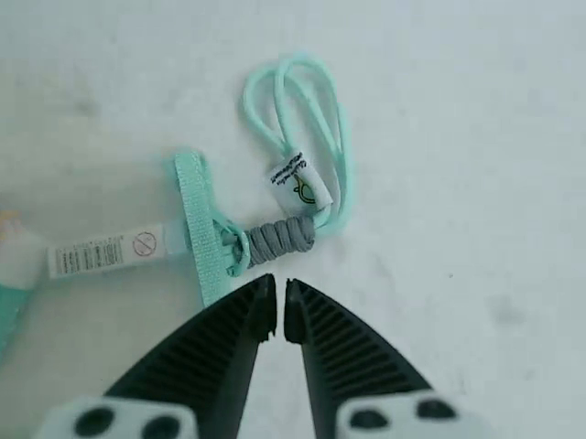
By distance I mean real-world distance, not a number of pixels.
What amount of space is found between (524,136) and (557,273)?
75 mm

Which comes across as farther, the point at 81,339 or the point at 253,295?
the point at 81,339

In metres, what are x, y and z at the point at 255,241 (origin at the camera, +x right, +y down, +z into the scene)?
(-0.024, 0.011, 0.202)

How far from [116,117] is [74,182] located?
0.039 metres

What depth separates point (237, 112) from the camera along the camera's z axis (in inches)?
8.55

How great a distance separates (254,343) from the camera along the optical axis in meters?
0.117

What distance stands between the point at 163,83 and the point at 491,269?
0.198m

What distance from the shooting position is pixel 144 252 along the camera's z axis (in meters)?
0.201

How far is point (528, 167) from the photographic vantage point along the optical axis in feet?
0.733

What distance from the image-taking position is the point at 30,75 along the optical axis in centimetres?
21.2

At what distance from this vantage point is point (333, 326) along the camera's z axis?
0.354ft

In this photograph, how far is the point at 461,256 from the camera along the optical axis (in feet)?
0.721

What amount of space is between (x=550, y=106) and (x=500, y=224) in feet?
0.233

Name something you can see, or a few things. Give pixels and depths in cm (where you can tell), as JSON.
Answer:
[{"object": "cord tag", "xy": [295, 178]}, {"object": "white label", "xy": [105, 251], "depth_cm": 20.0}]

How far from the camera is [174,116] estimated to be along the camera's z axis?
0.706ft

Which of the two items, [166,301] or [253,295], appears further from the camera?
[166,301]

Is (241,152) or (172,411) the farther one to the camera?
(241,152)

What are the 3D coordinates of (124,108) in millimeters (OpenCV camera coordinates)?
(-92, -58, 214)
